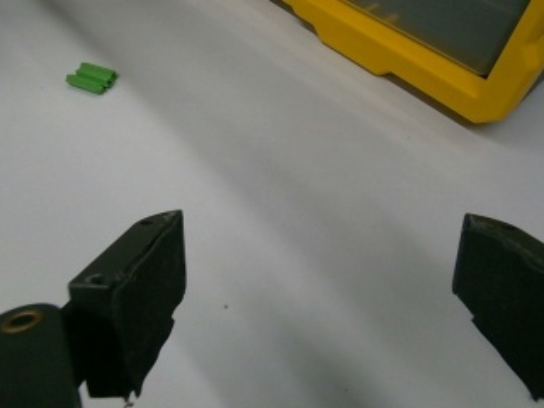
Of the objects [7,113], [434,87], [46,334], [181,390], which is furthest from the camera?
[7,113]

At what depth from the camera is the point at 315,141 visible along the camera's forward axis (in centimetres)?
20.4

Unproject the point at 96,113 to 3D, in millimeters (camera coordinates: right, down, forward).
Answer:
(-105, -54, 223)

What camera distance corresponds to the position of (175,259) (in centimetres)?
9.1

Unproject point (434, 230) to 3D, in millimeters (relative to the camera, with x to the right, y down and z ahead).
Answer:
(77, 13, 174)

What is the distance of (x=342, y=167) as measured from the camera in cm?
19.4

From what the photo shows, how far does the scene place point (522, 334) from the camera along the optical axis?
0.073 meters

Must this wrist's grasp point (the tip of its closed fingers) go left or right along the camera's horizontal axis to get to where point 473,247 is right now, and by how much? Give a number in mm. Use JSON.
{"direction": "right", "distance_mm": 37}

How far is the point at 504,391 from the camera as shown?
137 mm

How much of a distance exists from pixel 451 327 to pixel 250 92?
0.543 feet

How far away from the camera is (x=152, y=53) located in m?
0.250

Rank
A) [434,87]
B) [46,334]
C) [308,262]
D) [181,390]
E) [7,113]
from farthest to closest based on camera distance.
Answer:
1. [7,113]
2. [434,87]
3. [308,262]
4. [181,390]
5. [46,334]

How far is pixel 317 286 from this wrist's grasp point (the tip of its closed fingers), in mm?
58

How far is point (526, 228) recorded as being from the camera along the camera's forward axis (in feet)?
0.565

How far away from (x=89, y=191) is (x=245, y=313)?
0.105 metres

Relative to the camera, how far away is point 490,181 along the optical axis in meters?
0.187

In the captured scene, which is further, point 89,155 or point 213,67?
point 213,67

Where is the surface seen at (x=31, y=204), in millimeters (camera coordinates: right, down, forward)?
(-123, 0, 191)

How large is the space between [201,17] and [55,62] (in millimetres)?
104

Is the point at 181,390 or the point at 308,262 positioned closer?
the point at 181,390

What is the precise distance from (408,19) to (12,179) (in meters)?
0.235

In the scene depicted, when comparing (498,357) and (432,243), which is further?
(432,243)

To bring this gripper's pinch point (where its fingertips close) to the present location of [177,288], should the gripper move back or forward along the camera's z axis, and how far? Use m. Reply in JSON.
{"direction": "back", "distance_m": 0.020}

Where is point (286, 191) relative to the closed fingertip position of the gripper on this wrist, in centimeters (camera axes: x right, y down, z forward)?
(-0.5, -1.3, 7.6)

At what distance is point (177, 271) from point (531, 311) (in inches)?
3.06

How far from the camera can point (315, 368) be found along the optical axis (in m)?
0.144

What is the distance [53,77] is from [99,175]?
0.311ft
